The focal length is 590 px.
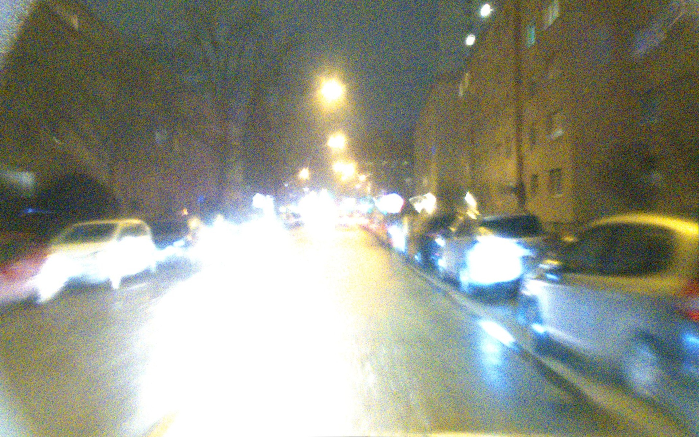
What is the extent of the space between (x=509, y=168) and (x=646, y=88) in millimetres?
15502

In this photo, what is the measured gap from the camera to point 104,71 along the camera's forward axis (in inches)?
1015

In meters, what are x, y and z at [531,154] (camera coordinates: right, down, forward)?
(10.32, -3.37, 34.42)

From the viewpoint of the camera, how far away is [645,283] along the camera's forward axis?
4.54m

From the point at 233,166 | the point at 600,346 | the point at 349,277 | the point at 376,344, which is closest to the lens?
the point at 600,346

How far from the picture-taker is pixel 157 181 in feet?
192

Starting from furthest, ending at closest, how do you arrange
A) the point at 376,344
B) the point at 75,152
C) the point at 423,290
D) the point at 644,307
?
the point at 75,152, the point at 423,290, the point at 376,344, the point at 644,307

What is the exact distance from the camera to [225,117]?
50.5m

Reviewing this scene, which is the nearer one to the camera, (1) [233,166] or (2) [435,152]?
(1) [233,166]

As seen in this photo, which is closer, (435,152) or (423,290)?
(423,290)

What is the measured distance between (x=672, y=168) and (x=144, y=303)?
20987 mm

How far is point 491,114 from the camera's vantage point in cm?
4619

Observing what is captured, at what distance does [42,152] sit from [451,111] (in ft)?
137

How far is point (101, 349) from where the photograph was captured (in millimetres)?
6541

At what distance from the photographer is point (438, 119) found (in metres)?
64.5

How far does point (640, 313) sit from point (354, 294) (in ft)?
24.6

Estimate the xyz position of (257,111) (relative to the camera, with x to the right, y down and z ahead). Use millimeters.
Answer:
(-8364, -8399, 50073)

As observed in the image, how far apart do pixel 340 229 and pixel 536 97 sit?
24.5 meters

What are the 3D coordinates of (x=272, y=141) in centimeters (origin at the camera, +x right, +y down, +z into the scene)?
(-687, -580, 4853)

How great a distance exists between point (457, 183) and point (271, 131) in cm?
2289

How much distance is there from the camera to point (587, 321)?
543 cm

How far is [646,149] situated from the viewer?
82.9 ft

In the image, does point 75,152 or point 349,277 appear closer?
point 349,277
